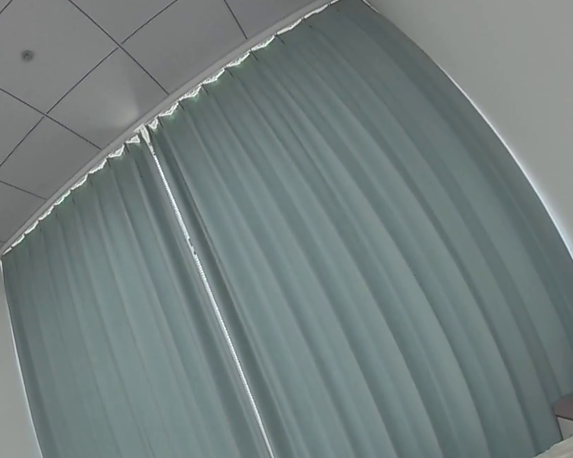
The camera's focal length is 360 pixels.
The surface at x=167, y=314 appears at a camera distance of 1.871 meters.
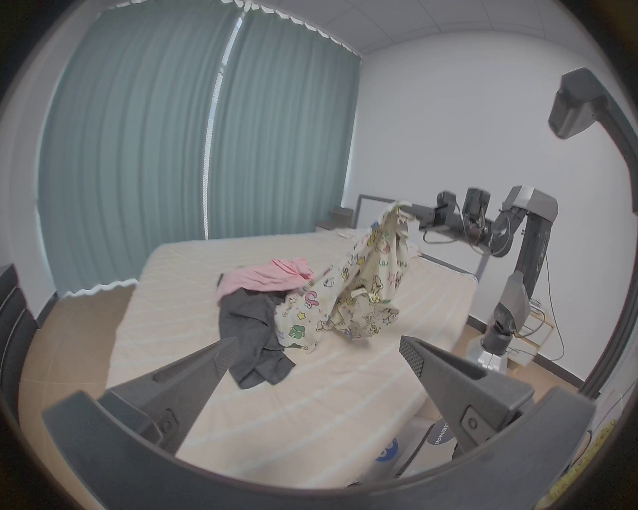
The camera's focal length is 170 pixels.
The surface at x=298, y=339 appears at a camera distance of 0.440 meters.
